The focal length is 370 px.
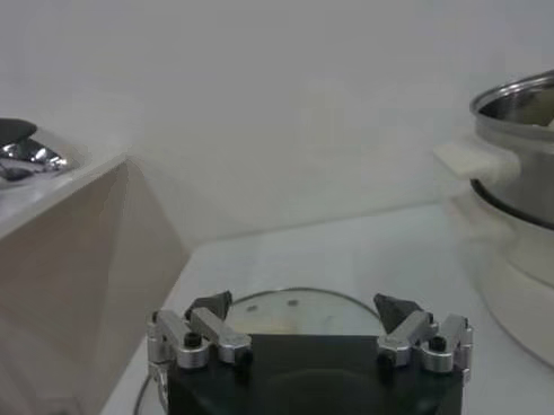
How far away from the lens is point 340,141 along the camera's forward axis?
621mm

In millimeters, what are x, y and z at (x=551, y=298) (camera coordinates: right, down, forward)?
(218, 72, 284)

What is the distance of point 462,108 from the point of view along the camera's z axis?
57.9cm

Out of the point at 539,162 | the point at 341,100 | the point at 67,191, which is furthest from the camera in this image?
the point at 341,100

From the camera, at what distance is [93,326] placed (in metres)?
0.842

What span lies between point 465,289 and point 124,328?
0.716 meters

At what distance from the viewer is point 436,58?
0.552m

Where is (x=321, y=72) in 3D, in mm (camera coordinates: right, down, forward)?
(69, -211, 580)

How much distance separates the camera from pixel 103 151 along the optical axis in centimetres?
66.8

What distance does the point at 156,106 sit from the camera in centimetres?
62.7

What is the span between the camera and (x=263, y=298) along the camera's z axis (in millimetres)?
496

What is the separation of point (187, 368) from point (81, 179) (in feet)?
1.635

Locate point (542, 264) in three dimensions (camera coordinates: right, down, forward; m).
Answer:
(0.207, 0.044, 0.279)

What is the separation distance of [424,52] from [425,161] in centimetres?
17.4

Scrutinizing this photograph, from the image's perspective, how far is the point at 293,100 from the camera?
0.602 metres

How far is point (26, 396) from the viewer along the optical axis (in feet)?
3.155

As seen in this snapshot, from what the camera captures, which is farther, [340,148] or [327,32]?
[340,148]

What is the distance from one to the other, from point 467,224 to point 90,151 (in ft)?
2.032

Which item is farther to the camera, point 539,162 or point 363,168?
point 363,168

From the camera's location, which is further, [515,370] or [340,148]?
[340,148]

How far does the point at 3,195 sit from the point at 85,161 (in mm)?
149

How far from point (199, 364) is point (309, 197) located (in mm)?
538

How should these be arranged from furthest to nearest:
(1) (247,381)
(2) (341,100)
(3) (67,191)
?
(2) (341,100) → (3) (67,191) → (1) (247,381)
